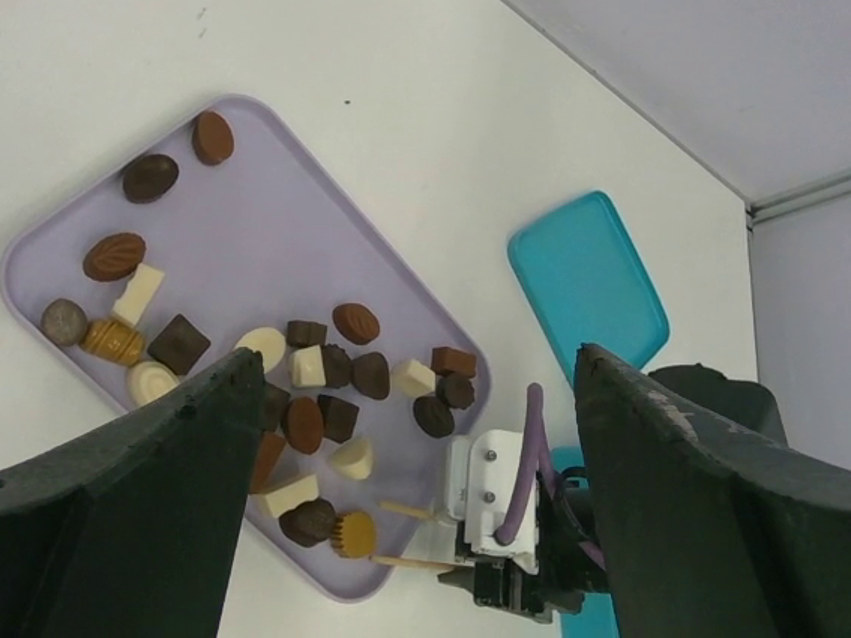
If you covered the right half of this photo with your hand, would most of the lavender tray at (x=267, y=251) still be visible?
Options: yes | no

yes

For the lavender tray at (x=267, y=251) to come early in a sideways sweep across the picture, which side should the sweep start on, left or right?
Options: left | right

left

